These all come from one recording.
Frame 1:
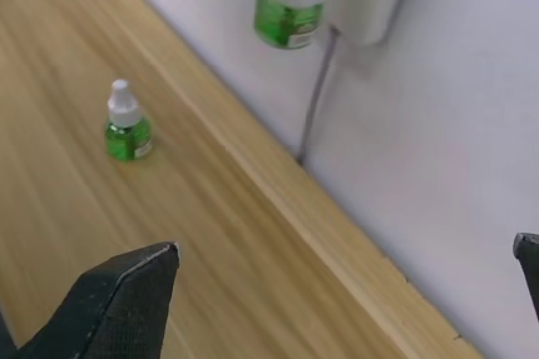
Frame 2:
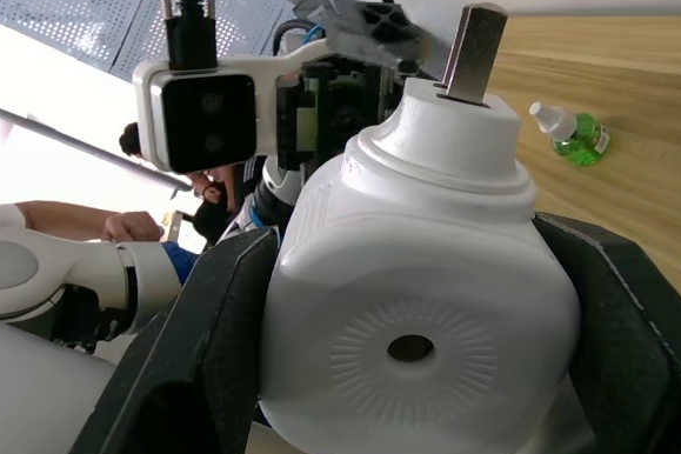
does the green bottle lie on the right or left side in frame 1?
left
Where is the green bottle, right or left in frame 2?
right
